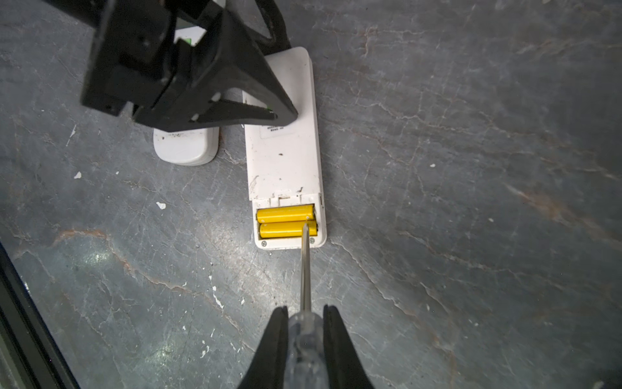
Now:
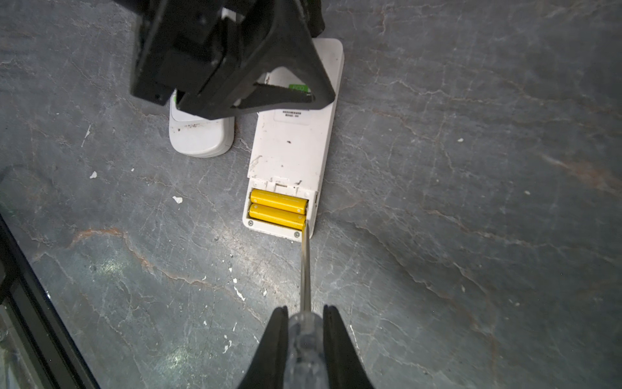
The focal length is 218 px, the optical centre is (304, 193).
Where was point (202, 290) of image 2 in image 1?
[183, 296]
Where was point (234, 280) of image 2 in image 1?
[214, 288]
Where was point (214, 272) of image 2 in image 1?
[194, 279]
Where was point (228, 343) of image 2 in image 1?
[206, 349]
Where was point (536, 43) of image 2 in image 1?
[506, 77]
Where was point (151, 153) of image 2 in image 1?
[136, 157]
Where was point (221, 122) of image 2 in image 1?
[204, 132]
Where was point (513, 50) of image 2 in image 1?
[485, 82]
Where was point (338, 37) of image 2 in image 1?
[322, 55]
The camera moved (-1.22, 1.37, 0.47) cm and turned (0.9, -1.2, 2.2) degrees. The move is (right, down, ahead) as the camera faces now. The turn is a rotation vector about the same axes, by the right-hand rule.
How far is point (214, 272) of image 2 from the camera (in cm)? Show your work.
Match in image 1: (194, 279)
Lens distortion: small
Corrected for the turn = (194, 279) rotated by (-0.9, 1.2, -2.2) degrees = (202, 286)
Disparity in y = 286 - 272 = 14 px
Pixels from centre = 286 - 193 = 93 px
Depth = (focal length * move down - pixels from centre * move ahead) / disparity = (218 * 1.37 - 93 * 0.47) / 14 = (298.66 - 43.71) / 14 = 254.95 / 14 = 18.2 cm
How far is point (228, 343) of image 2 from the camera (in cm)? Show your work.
Match in image 1: (206, 349)
Lens distortion: small, but non-square pixels can throw off triangulation
Depth: about 17.8 cm
